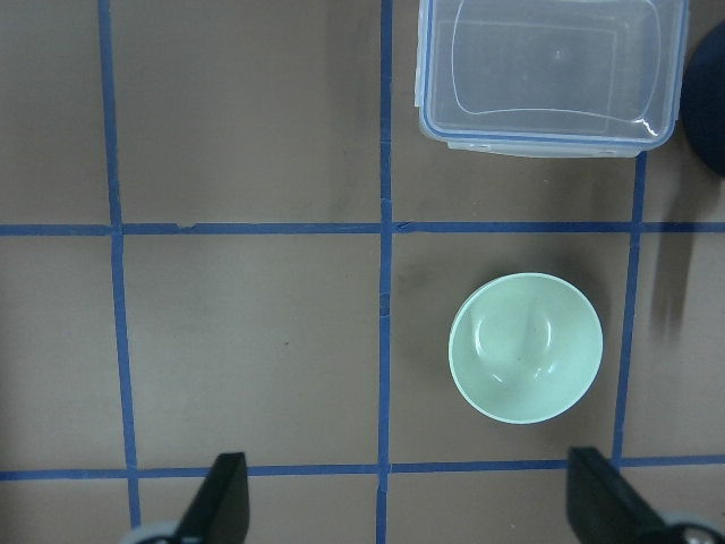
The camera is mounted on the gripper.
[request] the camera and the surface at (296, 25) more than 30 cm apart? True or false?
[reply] True.
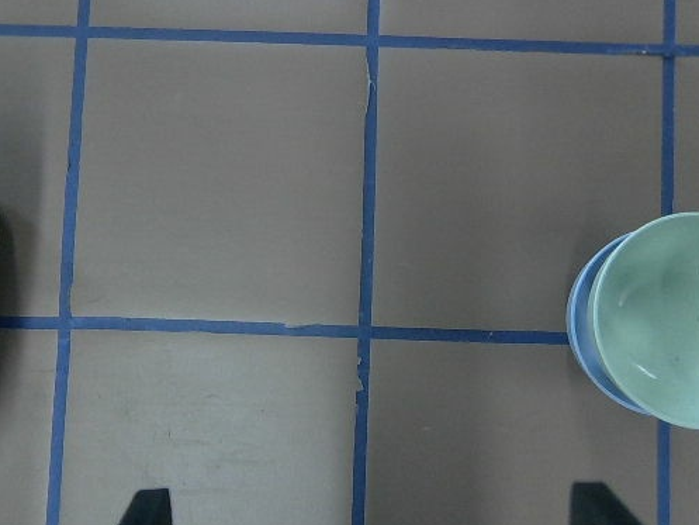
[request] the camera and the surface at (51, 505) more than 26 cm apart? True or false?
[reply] True.
